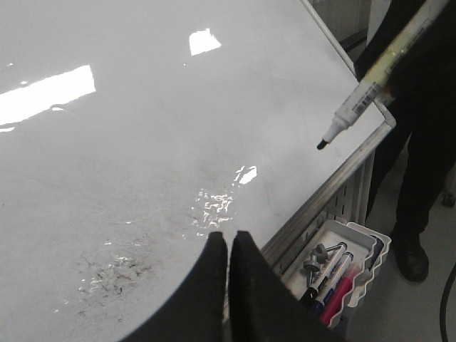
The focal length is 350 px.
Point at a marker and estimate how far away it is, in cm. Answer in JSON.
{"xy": [374, 81], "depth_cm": 23.9}
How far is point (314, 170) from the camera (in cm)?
44.4
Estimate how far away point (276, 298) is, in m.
0.076
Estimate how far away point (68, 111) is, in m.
0.288
